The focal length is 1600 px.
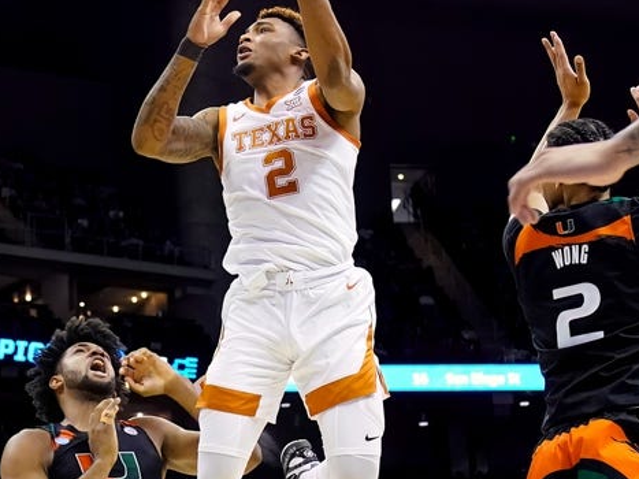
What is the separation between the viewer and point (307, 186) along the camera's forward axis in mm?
7208

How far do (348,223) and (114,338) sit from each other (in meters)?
1.27

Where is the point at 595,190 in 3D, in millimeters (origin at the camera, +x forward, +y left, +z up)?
(6231, -1073, 189)

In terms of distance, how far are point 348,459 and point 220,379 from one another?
2.16 feet

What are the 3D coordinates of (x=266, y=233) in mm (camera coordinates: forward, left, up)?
(7194, 240, 28)

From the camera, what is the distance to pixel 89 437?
7.02 meters

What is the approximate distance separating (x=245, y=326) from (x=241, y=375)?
0.23 meters

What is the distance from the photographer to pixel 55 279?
39148mm

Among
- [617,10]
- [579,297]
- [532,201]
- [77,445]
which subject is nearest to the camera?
[532,201]

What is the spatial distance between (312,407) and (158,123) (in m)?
1.47

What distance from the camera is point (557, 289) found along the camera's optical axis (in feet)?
19.6

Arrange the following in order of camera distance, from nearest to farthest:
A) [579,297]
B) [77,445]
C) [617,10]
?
[579,297], [77,445], [617,10]

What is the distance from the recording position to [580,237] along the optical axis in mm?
6013

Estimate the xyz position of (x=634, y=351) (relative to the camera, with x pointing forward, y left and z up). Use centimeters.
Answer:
(590, -115, -41)

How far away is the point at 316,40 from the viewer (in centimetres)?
682

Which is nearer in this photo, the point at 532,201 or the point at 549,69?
the point at 532,201

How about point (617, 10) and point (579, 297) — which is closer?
point (579, 297)

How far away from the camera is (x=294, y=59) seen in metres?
7.64

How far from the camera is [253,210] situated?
721 centimetres

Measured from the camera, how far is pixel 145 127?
7.33 meters

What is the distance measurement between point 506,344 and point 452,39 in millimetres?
7799

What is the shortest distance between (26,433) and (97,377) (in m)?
0.41
